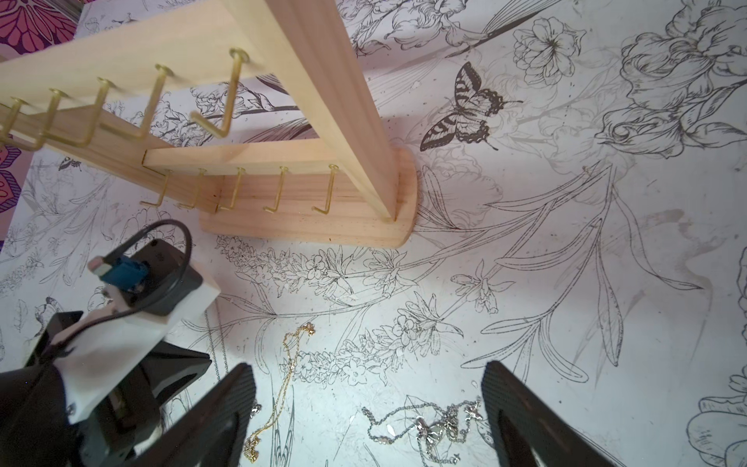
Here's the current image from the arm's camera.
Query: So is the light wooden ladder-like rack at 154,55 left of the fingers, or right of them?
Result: Left.
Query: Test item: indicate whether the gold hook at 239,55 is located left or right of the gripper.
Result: Left.
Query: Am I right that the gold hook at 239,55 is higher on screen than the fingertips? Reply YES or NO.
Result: YES.
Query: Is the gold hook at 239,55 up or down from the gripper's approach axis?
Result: Up.
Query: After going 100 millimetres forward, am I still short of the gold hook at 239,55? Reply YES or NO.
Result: NO.
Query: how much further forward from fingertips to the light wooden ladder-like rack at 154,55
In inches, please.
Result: 3.1 inches.
